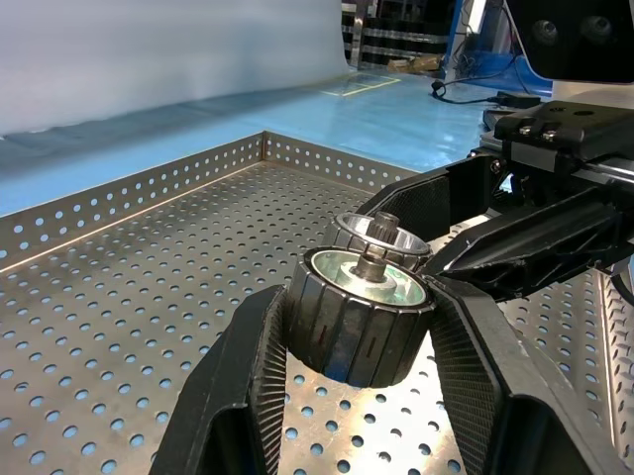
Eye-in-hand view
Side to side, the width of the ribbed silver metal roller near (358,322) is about 3.1 cm.
